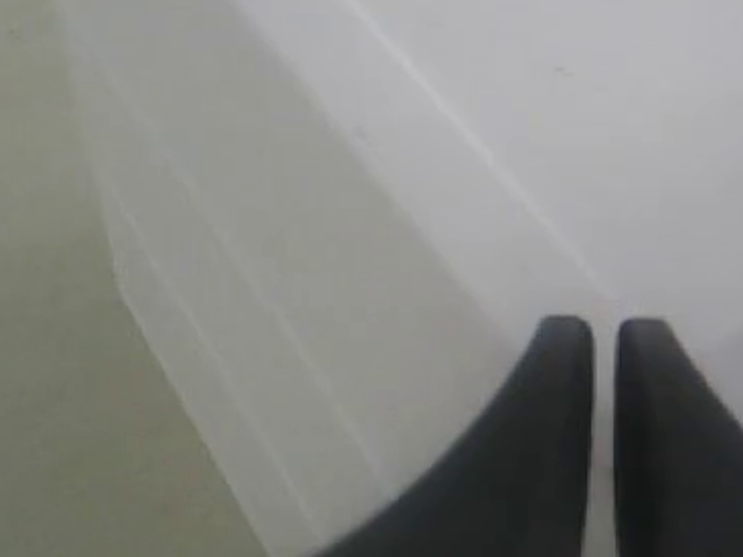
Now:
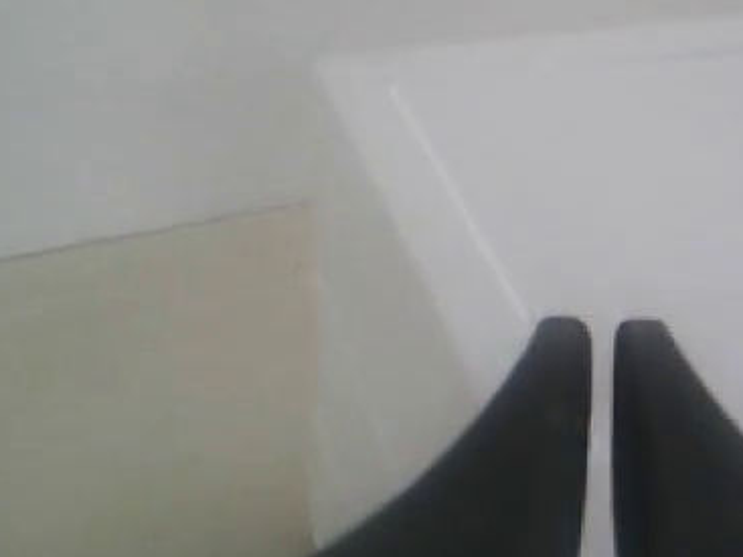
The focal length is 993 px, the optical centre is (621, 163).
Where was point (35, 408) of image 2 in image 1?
out of view
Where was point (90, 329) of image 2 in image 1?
out of view
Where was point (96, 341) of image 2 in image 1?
out of view
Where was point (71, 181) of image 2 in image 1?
out of view
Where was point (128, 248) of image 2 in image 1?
out of view
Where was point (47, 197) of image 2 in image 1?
out of view
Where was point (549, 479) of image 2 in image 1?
on the gripper
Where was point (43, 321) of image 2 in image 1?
out of view
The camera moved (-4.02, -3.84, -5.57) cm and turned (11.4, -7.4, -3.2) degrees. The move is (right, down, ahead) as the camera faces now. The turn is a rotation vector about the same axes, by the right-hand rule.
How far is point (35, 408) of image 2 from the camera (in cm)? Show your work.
In image 1: out of view, so can't triangulate
Depth ≈ 50.0 cm
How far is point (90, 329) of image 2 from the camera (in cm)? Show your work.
In image 1: out of view, so can't triangulate
Depth ≈ 54.6 cm
